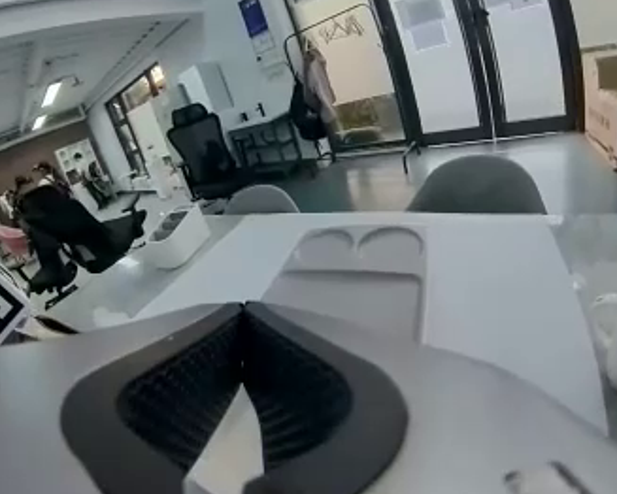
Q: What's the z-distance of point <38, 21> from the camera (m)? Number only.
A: 1.18
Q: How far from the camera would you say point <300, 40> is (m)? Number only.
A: 2.37
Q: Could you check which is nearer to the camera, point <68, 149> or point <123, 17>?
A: point <123, 17>
